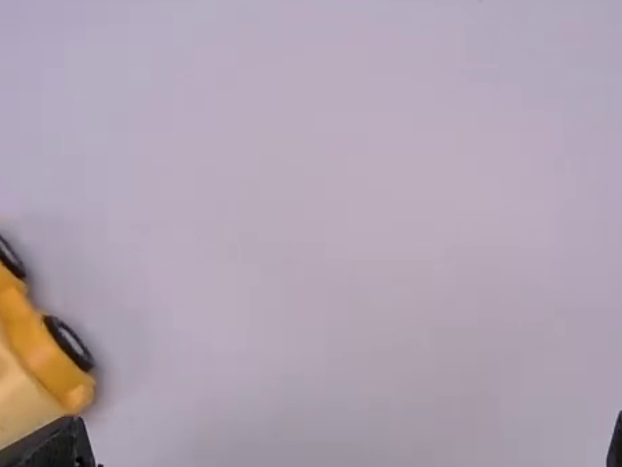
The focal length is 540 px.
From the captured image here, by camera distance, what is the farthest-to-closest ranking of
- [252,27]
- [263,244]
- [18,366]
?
[252,27] > [263,244] > [18,366]

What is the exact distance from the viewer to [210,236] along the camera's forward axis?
0.250 m

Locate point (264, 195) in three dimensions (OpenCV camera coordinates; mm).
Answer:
(-22, -18, 259)

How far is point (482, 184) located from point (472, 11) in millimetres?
115

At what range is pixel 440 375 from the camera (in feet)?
0.775

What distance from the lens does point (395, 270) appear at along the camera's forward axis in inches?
9.92

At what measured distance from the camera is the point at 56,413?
19.8 centimetres

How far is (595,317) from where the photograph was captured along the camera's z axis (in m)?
0.253

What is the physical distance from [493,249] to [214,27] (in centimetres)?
18.7

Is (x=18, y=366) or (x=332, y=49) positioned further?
(x=332, y=49)

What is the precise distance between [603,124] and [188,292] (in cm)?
24.5

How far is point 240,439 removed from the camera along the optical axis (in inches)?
8.65

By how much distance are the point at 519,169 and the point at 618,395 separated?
12.2cm

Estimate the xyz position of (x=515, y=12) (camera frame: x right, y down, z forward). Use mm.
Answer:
(124, -134, 318)

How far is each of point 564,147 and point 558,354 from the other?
115 millimetres

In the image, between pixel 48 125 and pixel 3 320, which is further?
pixel 48 125

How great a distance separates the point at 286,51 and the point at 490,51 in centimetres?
11.8

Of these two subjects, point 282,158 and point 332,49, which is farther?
point 332,49

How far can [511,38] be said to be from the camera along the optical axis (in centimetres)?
31.0

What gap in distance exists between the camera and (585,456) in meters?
0.228

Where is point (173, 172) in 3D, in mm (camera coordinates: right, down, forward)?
(-65, -29, 259)

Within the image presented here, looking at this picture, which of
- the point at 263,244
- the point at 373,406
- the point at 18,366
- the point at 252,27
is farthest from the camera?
the point at 252,27

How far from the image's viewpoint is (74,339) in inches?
8.62
